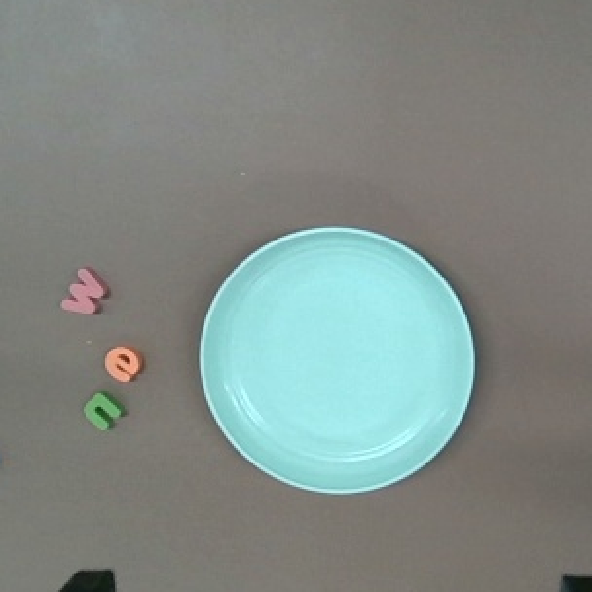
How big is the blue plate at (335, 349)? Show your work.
Real size ≈ 19.8 cm
Edge pixels: (241, 264), (433, 455)
Apparent size = √((433 − 241)² + (455 − 264)²) = 271 px
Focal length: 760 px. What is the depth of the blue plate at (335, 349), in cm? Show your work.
Distance from the camera = focal length × real size ÷ apparent size = 760 × 19.8 ÷ 271 = 55.5 cm
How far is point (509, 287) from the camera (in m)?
0.556
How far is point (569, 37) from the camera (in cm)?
52.0
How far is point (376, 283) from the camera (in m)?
0.550
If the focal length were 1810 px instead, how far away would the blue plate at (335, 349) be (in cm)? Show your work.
Distance from the camera = focal length × real size ÷ apparent size = 1810 × 19.8 ÷ 271 = 132.2 cm
